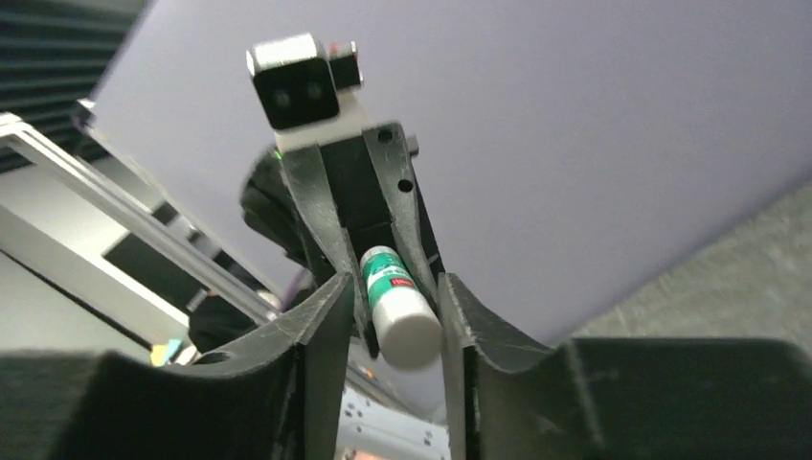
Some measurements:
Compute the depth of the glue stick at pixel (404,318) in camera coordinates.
14.0 cm

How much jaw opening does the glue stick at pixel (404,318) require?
2.0 cm

